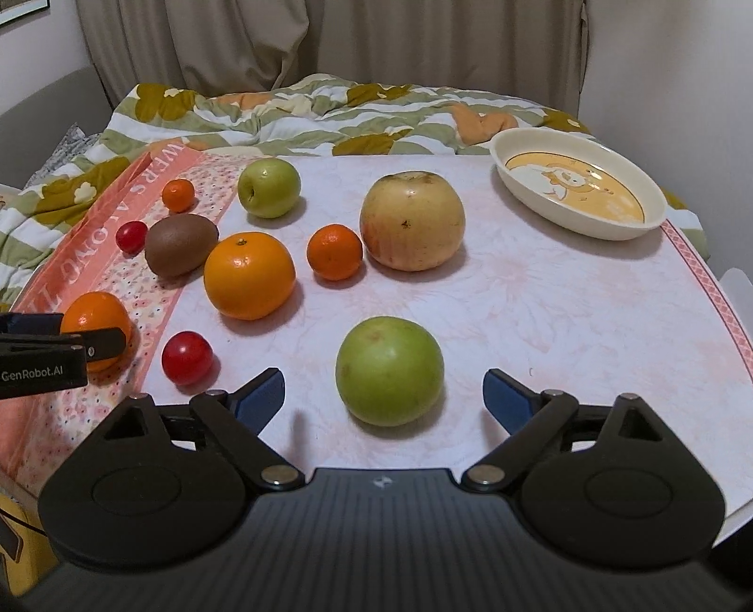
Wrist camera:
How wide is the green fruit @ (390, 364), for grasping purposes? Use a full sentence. To grasp the green fruit @ (390, 364), the gripper must open about 4.9 cm.
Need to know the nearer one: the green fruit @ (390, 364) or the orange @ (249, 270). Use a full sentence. Between the green fruit @ (390, 364) and the orange @ (249, 270), the one more in the foreground is the green fruit.
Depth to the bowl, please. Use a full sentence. The bowl sits 32.6 cm from the camera.
